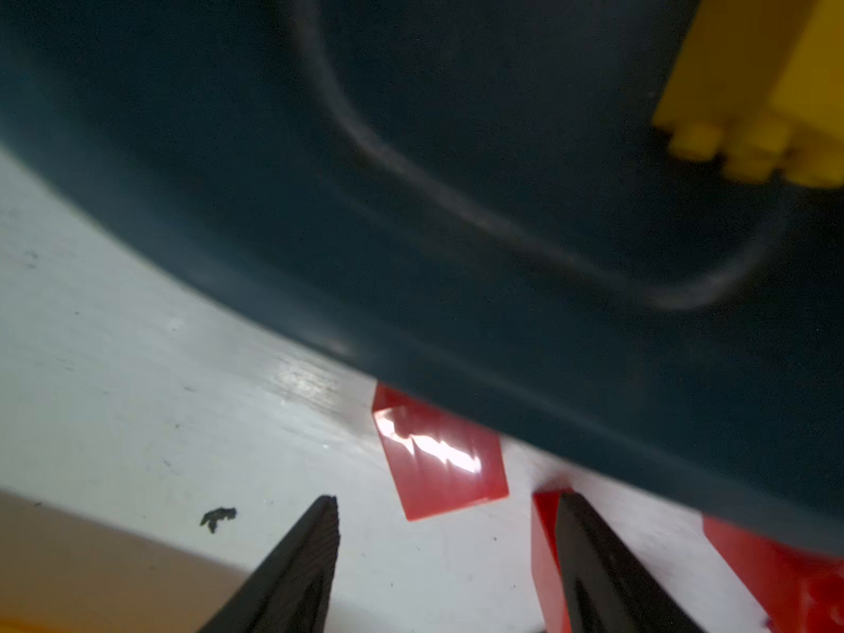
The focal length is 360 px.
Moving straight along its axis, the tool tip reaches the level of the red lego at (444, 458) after 0.8cm.
